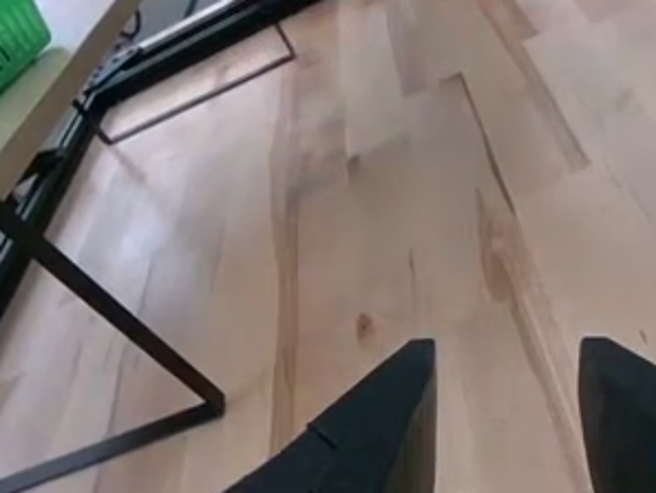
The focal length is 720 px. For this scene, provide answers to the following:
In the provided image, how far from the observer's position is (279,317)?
37.3 cm

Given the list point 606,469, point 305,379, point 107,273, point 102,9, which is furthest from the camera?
point 107,273

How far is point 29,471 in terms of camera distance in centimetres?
38.8

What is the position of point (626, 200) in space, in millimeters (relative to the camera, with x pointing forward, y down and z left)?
(303, -21, -133)

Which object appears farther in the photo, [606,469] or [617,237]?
[617,237]

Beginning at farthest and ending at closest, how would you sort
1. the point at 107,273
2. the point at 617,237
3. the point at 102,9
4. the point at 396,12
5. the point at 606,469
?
1. the point at 396,12
2. the point at 107,273
3. the point at 102,9
4. the point at 617,237
5. the point at 606,469

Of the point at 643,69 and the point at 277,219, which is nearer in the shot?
the point at 643,69

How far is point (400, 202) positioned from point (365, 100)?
13.9cm

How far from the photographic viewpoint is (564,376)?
0.836ft

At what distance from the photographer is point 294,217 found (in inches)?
17.27

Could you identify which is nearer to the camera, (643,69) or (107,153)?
(643,69)

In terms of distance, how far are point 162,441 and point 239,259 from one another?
0.121 m

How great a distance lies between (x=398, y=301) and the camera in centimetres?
33.4

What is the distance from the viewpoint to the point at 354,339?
330mm

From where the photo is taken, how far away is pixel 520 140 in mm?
378

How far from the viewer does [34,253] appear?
29.2 centimetres

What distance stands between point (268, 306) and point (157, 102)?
0.405 meters

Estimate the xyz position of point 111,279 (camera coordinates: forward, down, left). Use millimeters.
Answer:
(500, 22, 139)

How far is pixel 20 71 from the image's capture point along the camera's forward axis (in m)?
0.362

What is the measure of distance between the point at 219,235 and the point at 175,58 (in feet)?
1.195

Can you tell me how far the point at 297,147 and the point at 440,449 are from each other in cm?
29.1

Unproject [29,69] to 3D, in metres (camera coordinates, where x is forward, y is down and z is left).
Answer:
(0.364, -0.084, 0.139)
